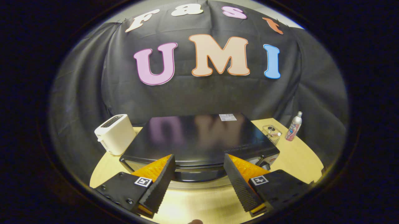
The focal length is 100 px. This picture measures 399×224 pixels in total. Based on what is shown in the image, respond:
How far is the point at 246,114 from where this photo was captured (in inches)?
26.95

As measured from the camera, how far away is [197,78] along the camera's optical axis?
54.2 cm

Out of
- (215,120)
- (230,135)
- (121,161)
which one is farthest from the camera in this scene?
(215,120)

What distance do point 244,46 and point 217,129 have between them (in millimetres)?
597

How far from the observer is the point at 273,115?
704 mm

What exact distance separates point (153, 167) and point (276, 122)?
0.794 metres

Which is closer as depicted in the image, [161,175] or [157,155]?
[161,175]

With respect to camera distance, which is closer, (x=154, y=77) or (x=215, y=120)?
(x=215, y=120)

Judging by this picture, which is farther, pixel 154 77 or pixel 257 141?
pixel 154 77

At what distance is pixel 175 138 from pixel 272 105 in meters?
0.762

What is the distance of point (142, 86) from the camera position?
53.7cm

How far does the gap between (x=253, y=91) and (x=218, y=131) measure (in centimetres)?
52.1

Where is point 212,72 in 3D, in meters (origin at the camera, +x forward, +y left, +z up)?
(0.528, -0.060, 0.281)

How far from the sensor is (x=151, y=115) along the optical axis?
639 mm

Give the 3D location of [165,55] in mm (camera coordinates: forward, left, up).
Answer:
(454, 208, 393)

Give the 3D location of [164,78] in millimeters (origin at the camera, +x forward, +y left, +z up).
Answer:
(527, 216, 248)

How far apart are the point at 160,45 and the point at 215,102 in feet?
1.761

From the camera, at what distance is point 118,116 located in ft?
1.399

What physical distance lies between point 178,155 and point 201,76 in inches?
19.74

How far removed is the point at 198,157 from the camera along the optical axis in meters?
0.165

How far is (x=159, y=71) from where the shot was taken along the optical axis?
503mm

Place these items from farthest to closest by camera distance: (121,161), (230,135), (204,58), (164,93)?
(164,93) → (204,58) → (230,135) → (121,161)

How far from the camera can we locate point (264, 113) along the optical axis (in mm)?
693
